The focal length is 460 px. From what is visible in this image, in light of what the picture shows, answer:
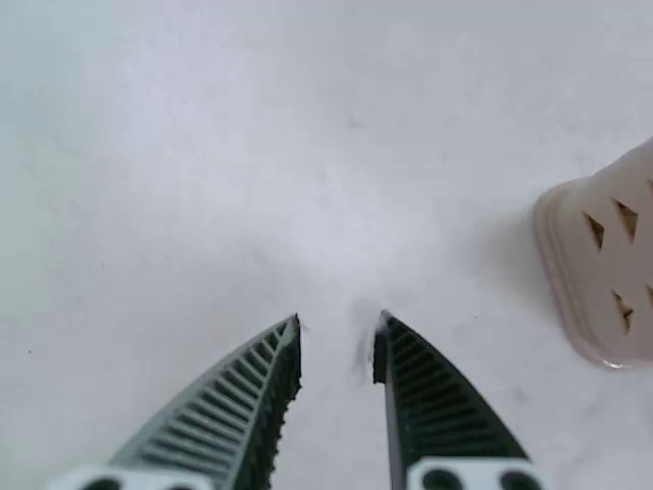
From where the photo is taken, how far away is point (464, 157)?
18.7cm

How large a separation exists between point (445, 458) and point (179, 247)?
0.428 ft

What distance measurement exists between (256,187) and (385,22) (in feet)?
0.300

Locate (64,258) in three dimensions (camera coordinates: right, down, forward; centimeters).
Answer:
(-10.1, 0.5, 17.8)

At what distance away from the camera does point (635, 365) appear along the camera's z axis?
0.169m

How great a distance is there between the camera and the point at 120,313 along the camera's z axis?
17.4cm

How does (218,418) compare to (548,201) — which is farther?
(548,201)

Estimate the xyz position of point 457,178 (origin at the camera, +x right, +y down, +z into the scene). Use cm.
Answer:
(5.2, -2.7, 18.5)

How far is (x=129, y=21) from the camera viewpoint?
19.9 cm

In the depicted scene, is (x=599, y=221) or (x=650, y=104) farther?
(x=650, y=104)

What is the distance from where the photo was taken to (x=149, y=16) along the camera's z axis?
200 mm

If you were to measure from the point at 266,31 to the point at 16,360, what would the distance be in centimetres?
16.3

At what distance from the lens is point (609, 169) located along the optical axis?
0.482ft

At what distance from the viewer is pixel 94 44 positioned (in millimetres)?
197

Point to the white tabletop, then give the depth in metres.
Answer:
[307,153], 0.187 metres

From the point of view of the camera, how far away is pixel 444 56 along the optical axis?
0.645ft

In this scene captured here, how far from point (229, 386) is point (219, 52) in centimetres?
15.0

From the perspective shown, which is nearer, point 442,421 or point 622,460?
point 442,421
